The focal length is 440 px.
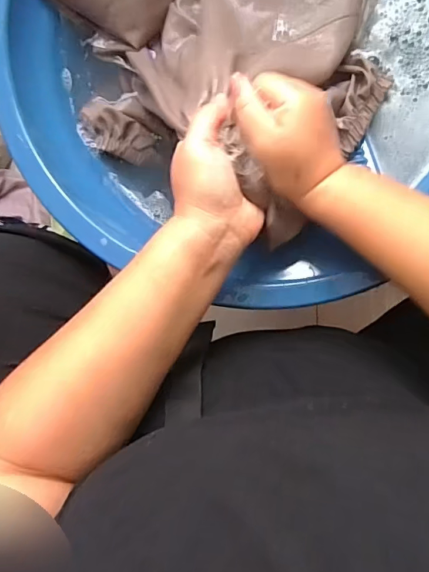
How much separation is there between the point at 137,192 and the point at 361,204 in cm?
25.3

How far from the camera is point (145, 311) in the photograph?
30.1 centimetres

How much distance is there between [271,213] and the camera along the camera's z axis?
33.3cm

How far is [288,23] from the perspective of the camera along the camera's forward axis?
37.4 cm

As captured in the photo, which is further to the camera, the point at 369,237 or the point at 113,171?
the point at 113,171

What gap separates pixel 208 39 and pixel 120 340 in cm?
24.9

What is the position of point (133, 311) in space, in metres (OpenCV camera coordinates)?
(-0.051, 0.014, 0.300)

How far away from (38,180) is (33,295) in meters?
0.10

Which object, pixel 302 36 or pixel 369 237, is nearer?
pixel 369 237

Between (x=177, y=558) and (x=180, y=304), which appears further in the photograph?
(x=180, y=304)

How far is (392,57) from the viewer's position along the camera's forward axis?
39.2 cm

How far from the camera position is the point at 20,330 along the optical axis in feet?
1.22

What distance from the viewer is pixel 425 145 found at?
39.9 cm

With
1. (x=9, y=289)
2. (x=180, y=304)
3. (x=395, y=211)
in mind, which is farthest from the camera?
(x=9, y=289)

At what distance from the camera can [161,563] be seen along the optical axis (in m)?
0.20

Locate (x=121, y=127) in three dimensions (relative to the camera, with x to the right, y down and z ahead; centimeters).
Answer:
(-9.2, -16.2, 44.2)

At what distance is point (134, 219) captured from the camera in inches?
17.35

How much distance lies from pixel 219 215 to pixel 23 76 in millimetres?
259

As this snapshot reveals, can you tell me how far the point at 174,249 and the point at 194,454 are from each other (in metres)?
0.13

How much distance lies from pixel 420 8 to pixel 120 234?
0.36 m

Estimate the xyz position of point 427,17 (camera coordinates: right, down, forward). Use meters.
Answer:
(0.208, -0.264, 0.380)

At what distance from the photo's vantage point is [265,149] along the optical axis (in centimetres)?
29.3

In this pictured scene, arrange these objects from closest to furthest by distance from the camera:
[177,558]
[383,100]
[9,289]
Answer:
[177,558] < [9,289] < [383,100]
